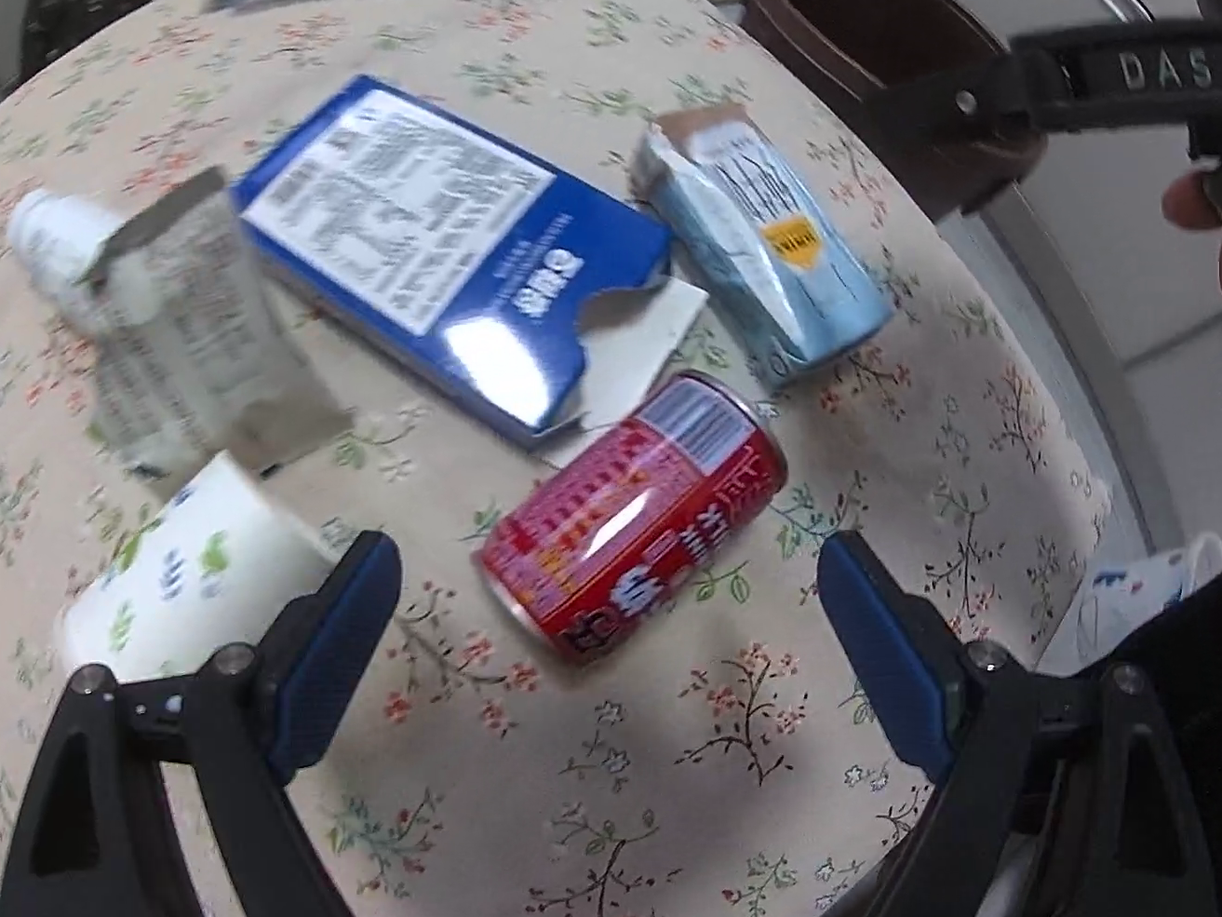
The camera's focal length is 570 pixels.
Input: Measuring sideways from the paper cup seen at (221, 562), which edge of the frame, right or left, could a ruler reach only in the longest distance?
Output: Right.
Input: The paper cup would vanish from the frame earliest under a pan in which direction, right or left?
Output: Right.
